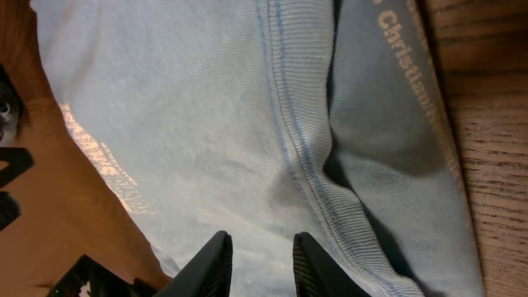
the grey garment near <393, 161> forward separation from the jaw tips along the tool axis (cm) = 1.8
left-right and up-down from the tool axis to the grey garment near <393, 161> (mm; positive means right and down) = +50, -24
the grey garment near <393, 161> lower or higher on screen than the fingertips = higher
